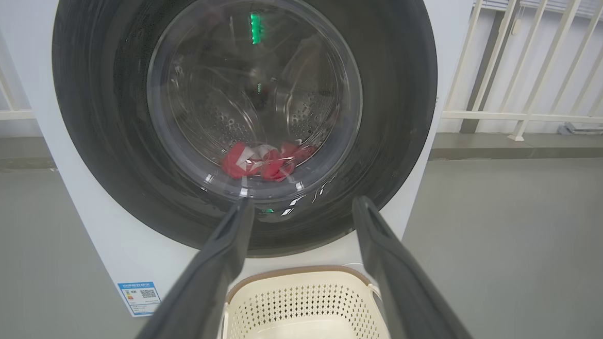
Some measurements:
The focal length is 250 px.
Query: How far away does the point at <245, 292> sit from the point where this was shot (millimetres)? A rough figure will do. Answer in JSON.
Result: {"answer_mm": 504}
Query: From the camera, how far is the point at <425, 188> (millimetres)? A rough figure will do. Answer in JSON.
Result: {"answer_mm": 1151}
Query: Guess how far the point at <404, 53> is from the lens. Give it in millimetres. A rough figure will do. Answer in JSON.
Result: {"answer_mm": 322}
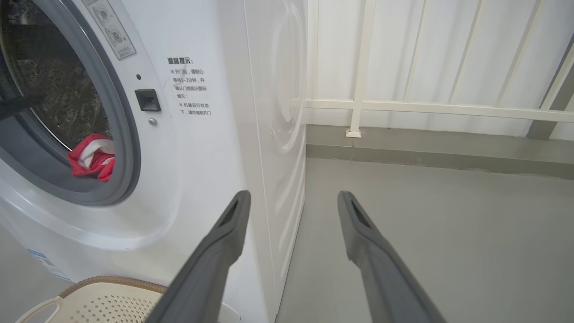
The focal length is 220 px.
Query: How far away does the point at <345, 83> sit from the point where this was shot (millimetres)? A rough figure will do. Answer in JSON.
Result: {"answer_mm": 1103}
Query: From the camera, how far is the point at <95, 207> (millimetres)? A rough figure will do. Answer in JSON.
Result: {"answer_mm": 356}
Query: Guess how far the point at <501, 27> is from the lens. Give it in millimetres. A rough figure will do. Answer in JSON.
Result: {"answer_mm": 848}
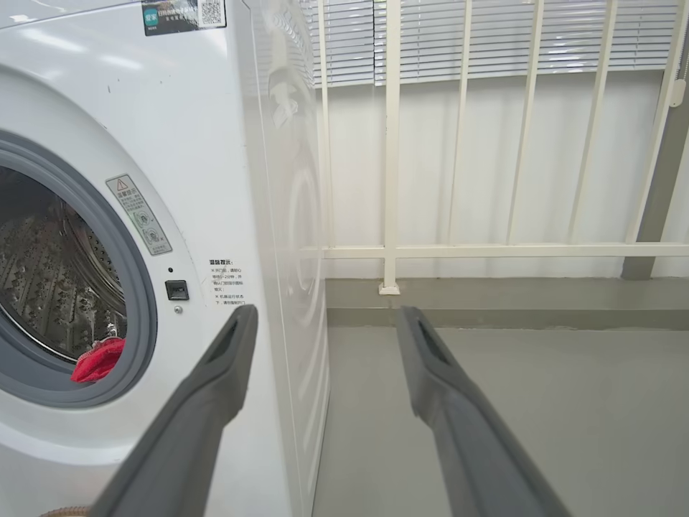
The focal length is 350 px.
Query: How far away does the point at <479, 150> sit from the point where this was shot (millimetres)? A rough figure will do. Answer in JSON.
Result: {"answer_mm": 1295}
Query: From the camera, how far is the point at <140, 34> (millimetres)? A rough figure will do. Answer in JSON.
Result: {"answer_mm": 274}
Query: Guess how far the point at <339, 479> is from the lens. Give it in millimetres. A rough figure will do. Answer in JSON.
Result: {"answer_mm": 663}
